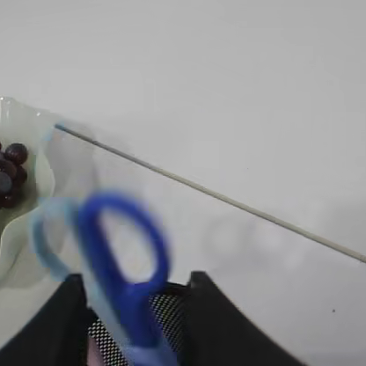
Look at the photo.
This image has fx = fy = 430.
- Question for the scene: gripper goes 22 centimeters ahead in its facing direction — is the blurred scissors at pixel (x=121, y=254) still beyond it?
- no
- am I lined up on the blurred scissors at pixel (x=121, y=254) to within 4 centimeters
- no
